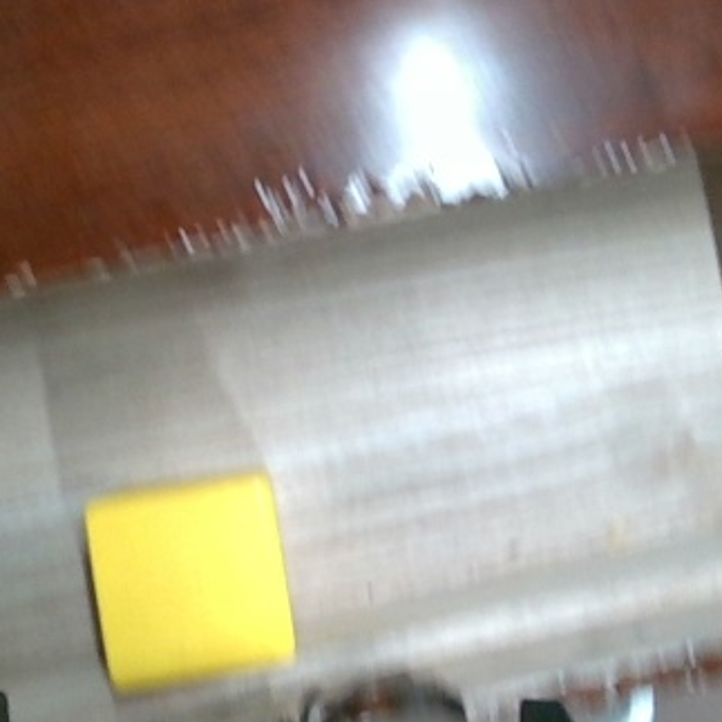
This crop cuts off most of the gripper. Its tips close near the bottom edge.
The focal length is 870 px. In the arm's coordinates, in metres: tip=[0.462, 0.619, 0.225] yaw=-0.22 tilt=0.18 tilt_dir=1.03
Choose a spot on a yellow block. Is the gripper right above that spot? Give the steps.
Yellow block: pixel (186, 557)
Going straight down, the gripper lands at: (272, 645)
Error right in the image ≈ -0.023 m
Error up in the image ≈ 0.024 m
Image right, in the arm's axes = (cos(yaw), sin(yaw)) = (cos(-0.22), sin(-0.22)) = (0.976, -0.218)
Image up, in the arm's axes = (-sin(yaw), cos(yaw)) = (0.218, 0.976)
Move = error right × image right + error up × image up = -0.023 × (0.976, -0.218) + 0.024 × (0.218, 0.976) = (-0.017, 0.028) m
Target = tip + move = (0.462, 0.619) + (-0.017, 0.028) = (0.445, 0.647) m
Length of the move = √((-0.017)² + 0.028²) = 0.033 m
Lined up (within 0.02 m)? 0.033 ≥ 0.02, so no
